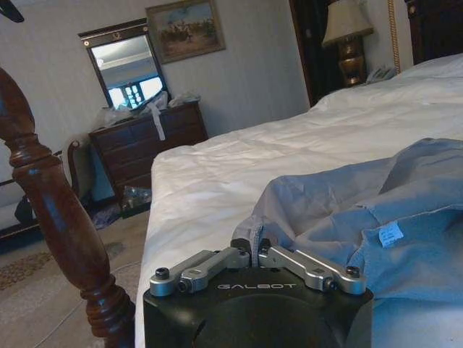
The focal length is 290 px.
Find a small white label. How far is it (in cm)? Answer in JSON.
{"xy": [391, 233], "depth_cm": 29.9}
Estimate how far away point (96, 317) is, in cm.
63.5
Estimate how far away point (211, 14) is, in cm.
342.4
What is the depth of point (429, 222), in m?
0.312
